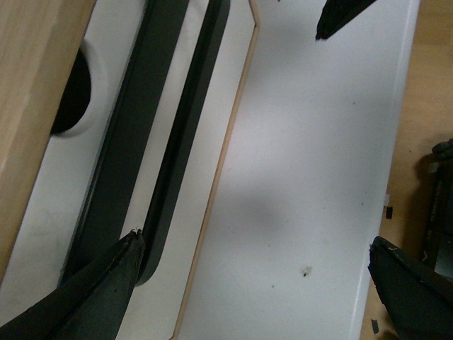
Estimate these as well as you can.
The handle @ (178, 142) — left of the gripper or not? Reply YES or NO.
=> YES
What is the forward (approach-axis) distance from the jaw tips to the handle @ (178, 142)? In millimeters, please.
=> 69 mm
